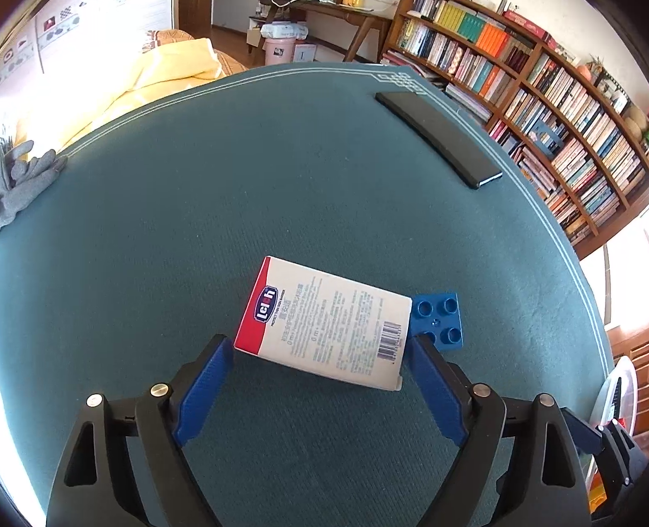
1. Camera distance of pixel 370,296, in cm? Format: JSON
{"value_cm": 11.7}
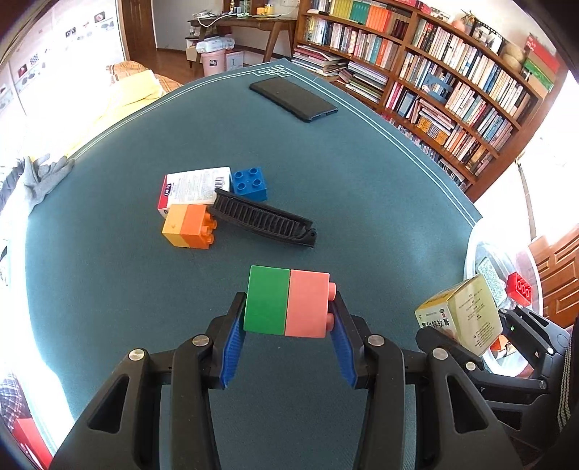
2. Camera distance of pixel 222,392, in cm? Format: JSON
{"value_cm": 15.0}
